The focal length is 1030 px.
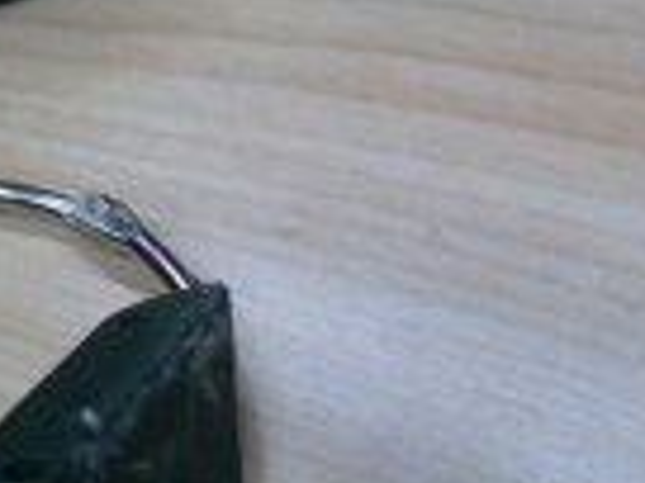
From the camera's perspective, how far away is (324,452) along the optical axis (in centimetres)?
12.5

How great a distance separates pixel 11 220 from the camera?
0.157 meters

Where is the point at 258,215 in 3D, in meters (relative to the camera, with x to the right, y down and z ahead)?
(-0.008, -0.003, 0.147)

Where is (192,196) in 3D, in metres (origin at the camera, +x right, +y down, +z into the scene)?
(-0.018, -0.006, 0.152)

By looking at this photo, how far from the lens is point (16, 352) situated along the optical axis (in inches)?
5.65

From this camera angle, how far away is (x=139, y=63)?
0.168 metres

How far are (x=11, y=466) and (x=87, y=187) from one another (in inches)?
3.51

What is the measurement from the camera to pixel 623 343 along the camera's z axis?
0.125 meters

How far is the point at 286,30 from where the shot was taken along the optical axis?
0.167 m

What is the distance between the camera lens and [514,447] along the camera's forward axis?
12.0 cm

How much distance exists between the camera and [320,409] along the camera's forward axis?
12.8 cm

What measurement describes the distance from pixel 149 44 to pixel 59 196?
31 millimetres

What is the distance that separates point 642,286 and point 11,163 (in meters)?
0.094

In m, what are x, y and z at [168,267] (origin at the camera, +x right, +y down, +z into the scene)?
(-0.019, 0.004, 0.141)

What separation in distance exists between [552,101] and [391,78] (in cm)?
2.5

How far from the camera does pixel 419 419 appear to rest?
0.409 ft
